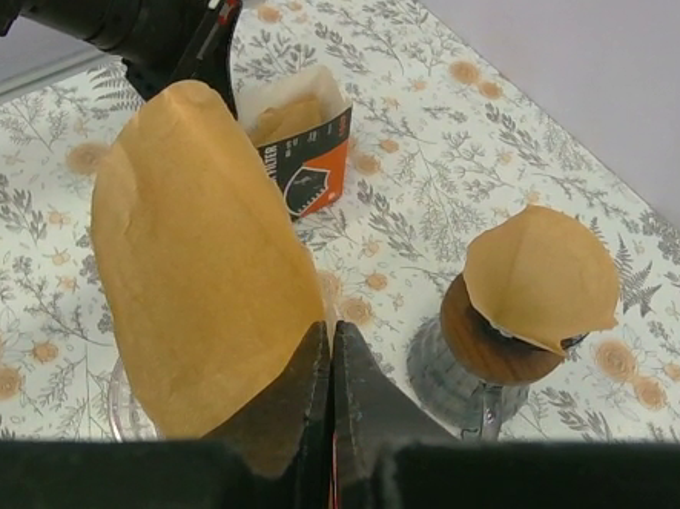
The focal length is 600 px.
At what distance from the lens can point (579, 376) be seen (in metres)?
0.557

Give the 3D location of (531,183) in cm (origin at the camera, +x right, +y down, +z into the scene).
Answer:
(21.3, -7.9, 66.9)

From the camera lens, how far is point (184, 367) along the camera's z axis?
5.42 inches

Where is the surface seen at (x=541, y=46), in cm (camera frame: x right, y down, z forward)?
(22.9, -23.7, 68.6)

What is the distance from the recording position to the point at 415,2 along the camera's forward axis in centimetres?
80.7

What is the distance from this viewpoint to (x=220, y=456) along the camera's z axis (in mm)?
35

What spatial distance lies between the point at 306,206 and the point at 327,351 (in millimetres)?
473

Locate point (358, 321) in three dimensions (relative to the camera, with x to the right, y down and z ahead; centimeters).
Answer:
(1.7, 6.2, 56.1)

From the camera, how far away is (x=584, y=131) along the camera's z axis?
69.7 cm

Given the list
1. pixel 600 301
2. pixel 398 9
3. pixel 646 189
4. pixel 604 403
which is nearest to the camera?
pixel 600 301

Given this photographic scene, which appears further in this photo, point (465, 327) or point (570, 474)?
point (465, 327)

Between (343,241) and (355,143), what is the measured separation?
0.130 meters

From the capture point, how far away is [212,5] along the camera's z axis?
0.411 metres

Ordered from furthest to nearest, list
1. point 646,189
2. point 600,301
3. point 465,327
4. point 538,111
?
point 538,111 → point 646,189 → point 465,327 → point 600,301

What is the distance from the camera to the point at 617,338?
1.906 feet

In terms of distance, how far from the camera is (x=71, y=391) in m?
0.500

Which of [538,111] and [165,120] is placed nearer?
[165,120]

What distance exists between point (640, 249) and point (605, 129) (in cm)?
14.0

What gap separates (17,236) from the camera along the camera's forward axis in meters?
0.568

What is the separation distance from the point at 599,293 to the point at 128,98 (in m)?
0.529

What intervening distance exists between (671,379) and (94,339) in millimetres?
533

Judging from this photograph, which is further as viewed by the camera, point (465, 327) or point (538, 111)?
point (538, 111)

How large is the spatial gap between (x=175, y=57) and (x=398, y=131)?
0.319 meters
